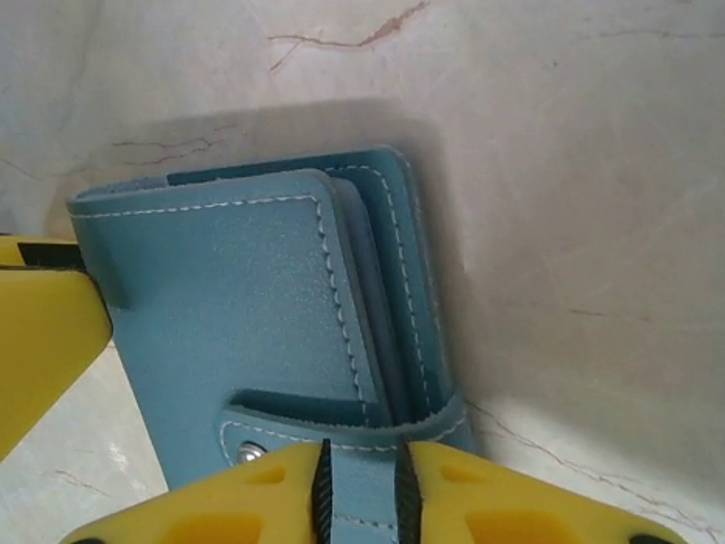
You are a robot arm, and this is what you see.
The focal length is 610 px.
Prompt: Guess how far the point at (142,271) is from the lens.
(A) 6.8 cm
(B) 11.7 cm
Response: (B)

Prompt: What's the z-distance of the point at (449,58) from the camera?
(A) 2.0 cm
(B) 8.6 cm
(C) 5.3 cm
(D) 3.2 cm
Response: (B)

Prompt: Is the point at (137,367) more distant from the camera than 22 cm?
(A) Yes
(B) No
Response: (B)

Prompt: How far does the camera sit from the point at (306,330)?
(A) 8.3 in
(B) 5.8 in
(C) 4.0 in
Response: (C)

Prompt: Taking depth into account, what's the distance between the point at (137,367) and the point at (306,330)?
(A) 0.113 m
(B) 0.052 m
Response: (B)

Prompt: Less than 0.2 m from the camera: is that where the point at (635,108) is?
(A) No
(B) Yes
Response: (B)

